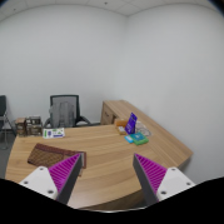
Operator: Checking: how far is the dark maroon towel seen at (48, 156) from my camera right now?
a) 0.58m
b) 0.27m
c) 0.39m
d) 0.18m
Robot: a) 0.58m
Operator: Checking: how far is the purple bottle seen at (131, 123) from my camera right now?
a) 0.58m
b) 0.34m
c) 0.20m
d) 1.00m
Robot: d) 1.00m
Operator: Checking: how far is the point at (24, 156) from my camera right now?
a) 2.30m
b) 0.51m
c) 0.84m
d) 1.39m
Robot: b) 0.51m
